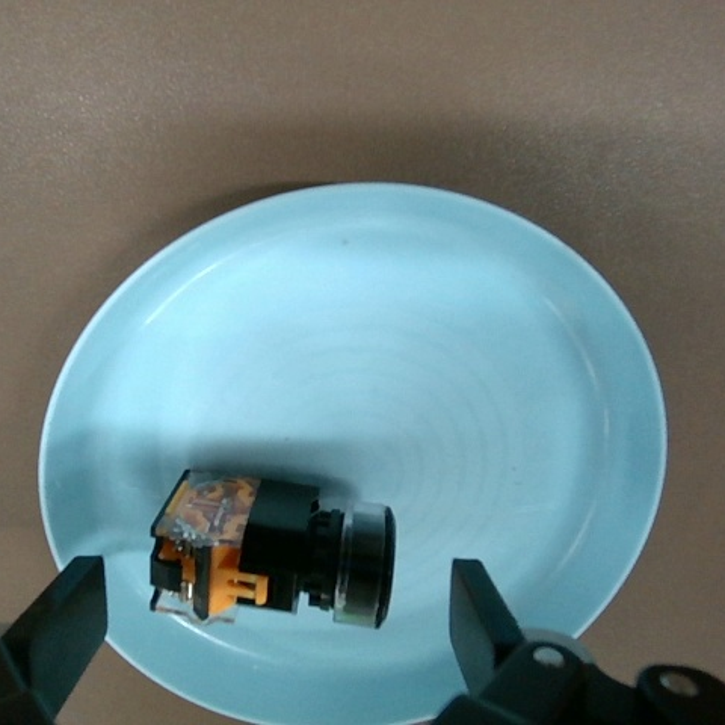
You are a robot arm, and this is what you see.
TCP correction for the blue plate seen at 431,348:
right: 0.046 metres, then up: 0.067 metres
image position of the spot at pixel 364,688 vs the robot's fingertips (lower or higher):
lower
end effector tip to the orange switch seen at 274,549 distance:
0.013 metres
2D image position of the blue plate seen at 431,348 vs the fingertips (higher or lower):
higher
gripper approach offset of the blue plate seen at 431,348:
0.019 metres
